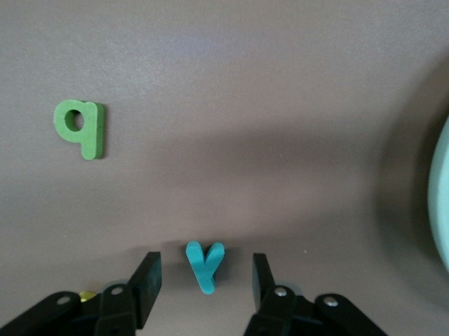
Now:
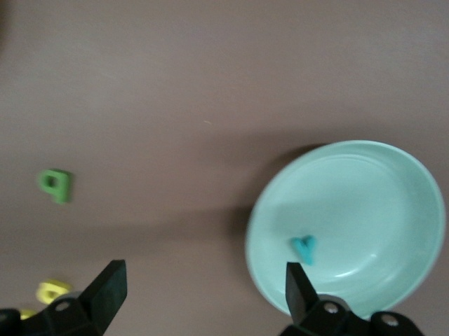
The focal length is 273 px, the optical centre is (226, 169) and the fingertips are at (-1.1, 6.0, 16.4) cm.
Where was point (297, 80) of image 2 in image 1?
out of view
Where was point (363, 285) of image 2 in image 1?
out of view
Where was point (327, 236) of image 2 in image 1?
out of view
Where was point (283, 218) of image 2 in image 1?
out of view
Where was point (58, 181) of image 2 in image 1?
[86, 119]
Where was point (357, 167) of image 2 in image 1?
out of view
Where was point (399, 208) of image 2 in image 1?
out of view
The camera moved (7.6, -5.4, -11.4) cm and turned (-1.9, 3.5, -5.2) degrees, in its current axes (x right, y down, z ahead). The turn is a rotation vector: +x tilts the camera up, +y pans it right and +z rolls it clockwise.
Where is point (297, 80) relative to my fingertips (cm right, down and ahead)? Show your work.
In image 1: out of view, so can't triangulate
Estimated depth ≈ 25.3 cm
Right of the camera = (x - centre x) * depth / focal length = (297 - 226) * 25.3 / 273 = 6.6 cm
Down from the camera = (y - centre y) * depth / focal length = (80 - 169) * 25.3 / 273 = -8.2 cm
Offset = (right, down, depth) - fingertips = (6.6, -8.2, 25.3) - (-1.1, 6.0, 16.4) = (7.7, -14.2, 8.9) cm
Would closing now pinch that exact spot? no
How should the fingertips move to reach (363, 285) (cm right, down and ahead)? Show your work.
In image 1: out of view, so can't triangulate
Estimated depth ≈ 30.0 cm
Right of the camera ≈ 15.2 cm
Down from the camera ≈ 13.1 cm
Offset = (right, down, depth) - fingertips = (15.2, 13.1, 30.0) - (-1.1, 6.0, 16.4) = (16.3, 7.1, 13.6) cm
Would closing now pinch that exact spot? no
